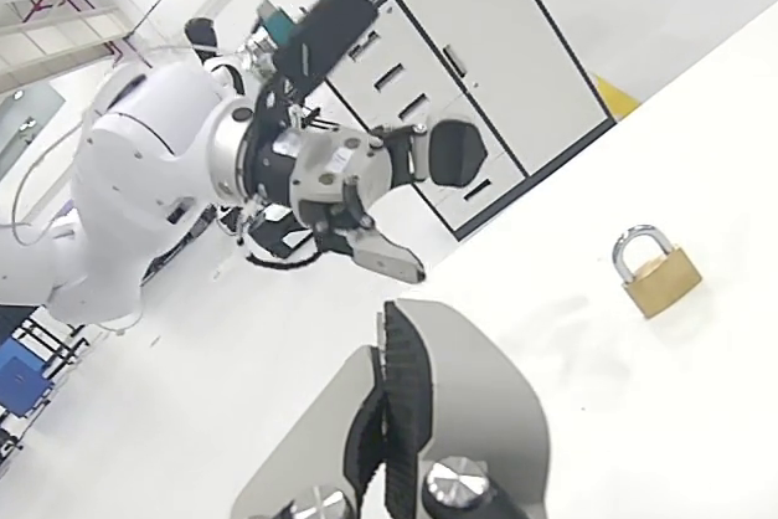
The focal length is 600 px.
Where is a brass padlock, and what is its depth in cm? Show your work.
Location: (664, 277)
Opposite edges: (624, 286), (678, 247)
Size in the image = √((678 − 624)² + (286 − 247)²) = 67 px
Physical size ≈ 4.2 cm
Depth = focal length × physical size ÷ size in the image = 600 × 4.2 ÷ 67 = 37.6 cm
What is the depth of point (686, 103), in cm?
56.2
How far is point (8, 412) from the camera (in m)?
5.24
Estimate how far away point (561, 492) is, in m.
0.36
